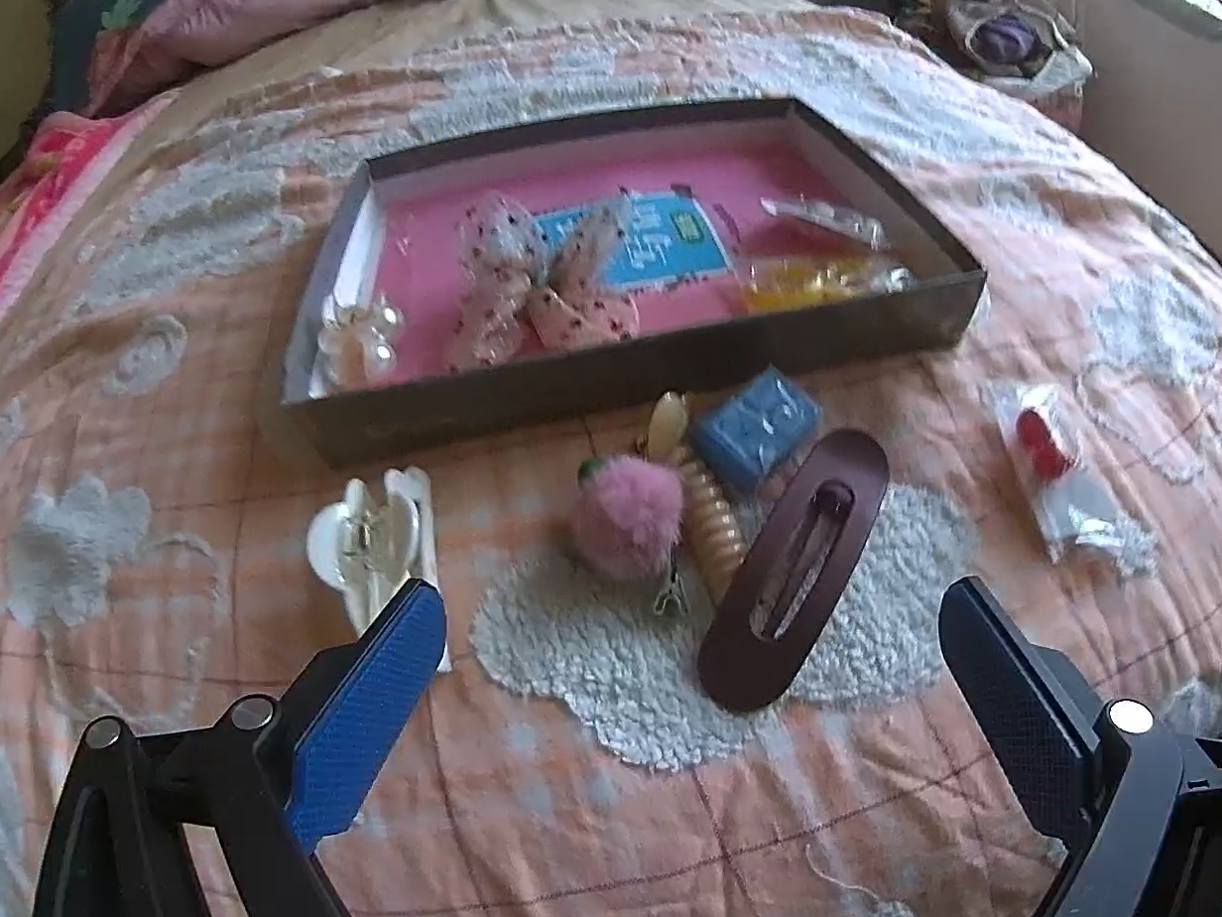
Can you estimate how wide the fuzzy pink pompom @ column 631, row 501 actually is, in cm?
3.3 cm or so.

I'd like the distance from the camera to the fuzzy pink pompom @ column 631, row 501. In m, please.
Its depth is about 0.188 m.

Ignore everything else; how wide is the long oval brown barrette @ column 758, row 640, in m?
About 0.034 m across.

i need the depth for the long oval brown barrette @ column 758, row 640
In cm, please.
Its depth is about 17.9 cm.

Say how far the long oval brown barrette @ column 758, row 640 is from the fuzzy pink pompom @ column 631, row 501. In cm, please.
That's roughly 5.9 cm.

